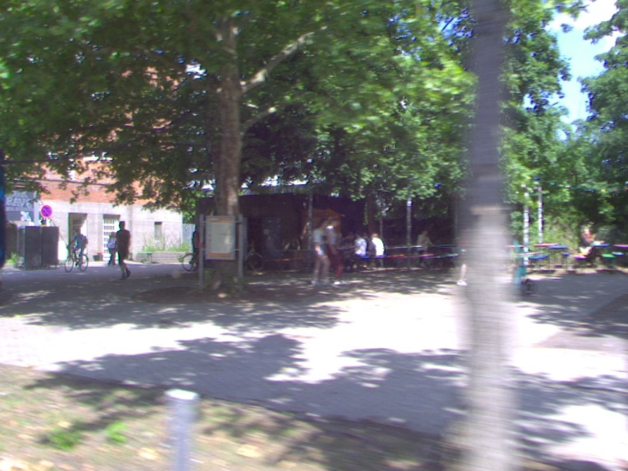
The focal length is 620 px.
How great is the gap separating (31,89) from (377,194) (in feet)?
56.6

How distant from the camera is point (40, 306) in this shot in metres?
11.8

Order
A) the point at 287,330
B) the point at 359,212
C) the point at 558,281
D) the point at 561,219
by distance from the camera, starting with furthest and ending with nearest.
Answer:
the point at 359,212
the point at 561,219
the point at 558,281
the point at 287,330

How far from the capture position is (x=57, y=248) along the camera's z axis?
2902 centimetres

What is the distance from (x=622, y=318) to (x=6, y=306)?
10.8 metres

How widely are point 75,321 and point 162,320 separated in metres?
1.35

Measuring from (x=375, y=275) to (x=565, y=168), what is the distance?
10412 mm

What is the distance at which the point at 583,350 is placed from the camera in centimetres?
671

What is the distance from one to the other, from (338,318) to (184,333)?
2413 mm

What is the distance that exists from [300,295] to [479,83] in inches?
415

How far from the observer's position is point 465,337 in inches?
305

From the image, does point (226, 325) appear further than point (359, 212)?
No

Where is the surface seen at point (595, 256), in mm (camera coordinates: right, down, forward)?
(9589, 683, 20241)

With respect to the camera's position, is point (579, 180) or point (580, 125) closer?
point (579, 180)

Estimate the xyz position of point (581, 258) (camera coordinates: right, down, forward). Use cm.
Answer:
(927, 75, 2055)

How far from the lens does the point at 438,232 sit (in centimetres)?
2662

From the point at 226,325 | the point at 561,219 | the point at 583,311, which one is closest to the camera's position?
the point at 226,325

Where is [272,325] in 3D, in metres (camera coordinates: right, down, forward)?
(-0.58, 1.25, 8.96)

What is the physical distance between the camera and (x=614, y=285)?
1416cm

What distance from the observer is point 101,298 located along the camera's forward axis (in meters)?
12.8

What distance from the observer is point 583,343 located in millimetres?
7123

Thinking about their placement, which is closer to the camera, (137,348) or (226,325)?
(137,348)

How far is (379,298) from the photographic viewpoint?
12.3 m
